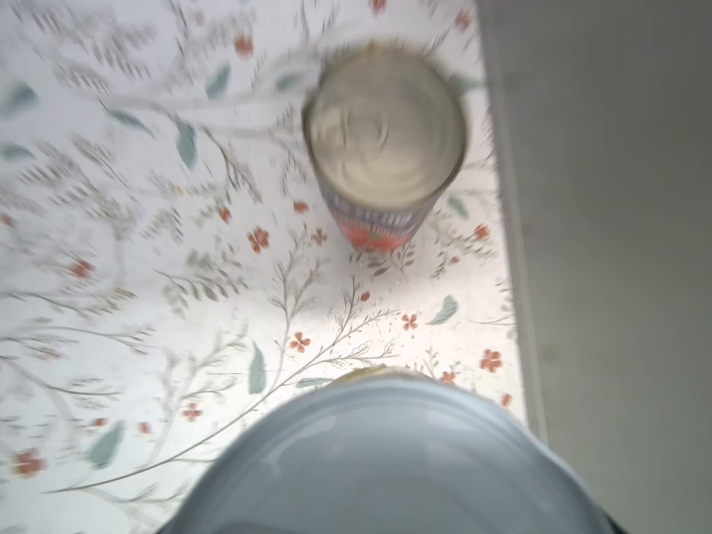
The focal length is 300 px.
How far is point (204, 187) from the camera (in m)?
0.232
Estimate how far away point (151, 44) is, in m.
0.241
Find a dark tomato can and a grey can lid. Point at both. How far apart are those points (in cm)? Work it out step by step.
Dark tomato can: at (385, 126), depth ~ 13.5 cm
Grey can lid: at (379, 456), depth ~ 7.7 cm
Gap in the image plane ~ 10.5 cm
Depth gap = 13.5 - 7.7 = 5.8 cm
Distance = sqrt(gap in the image plane**2 + depth gap**2) = sqrt(10.5**2 + 5.8**2) = 12.0 cm
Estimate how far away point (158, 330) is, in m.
0.220
